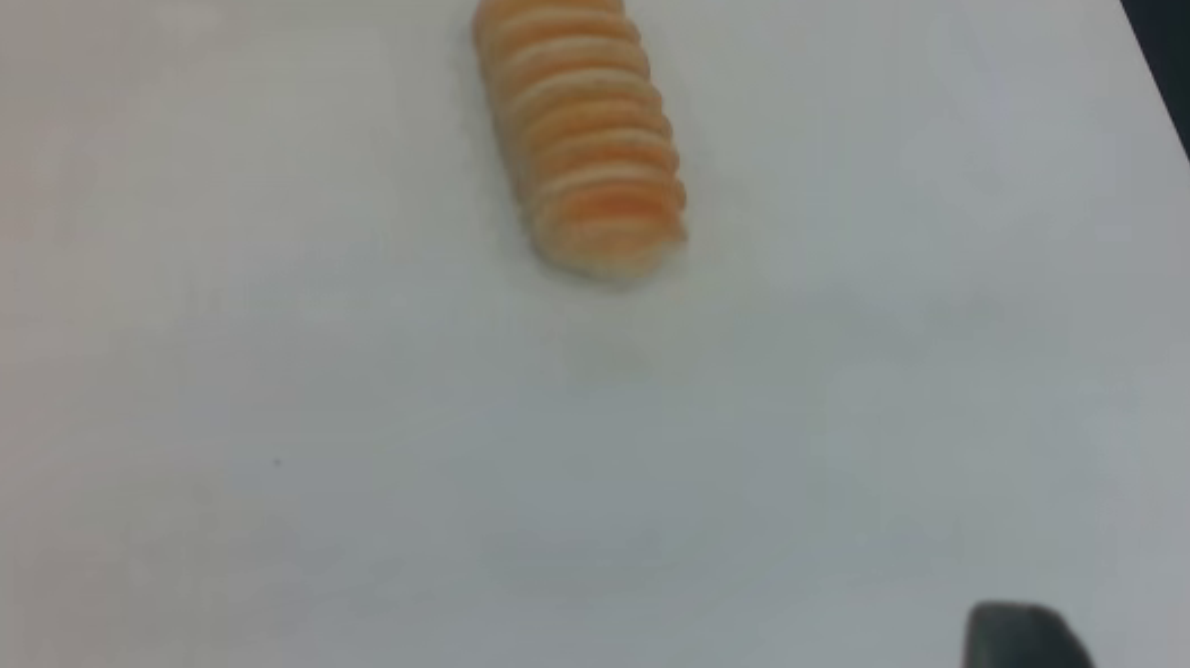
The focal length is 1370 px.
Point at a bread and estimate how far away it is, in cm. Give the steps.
Location: (576, 120)
Opposite edges: (497, 145), (658, 94)
Apparent span = √((658 − 497)² + (145 − 94)²) = 169 px
True span ≈ 6.4 cm
Depth = focal length × true span / apparent span = 1370 × 6.4 / 169 = 51.9 cm
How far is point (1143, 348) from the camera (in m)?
0.507
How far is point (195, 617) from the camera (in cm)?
44.0
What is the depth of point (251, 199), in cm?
52.7
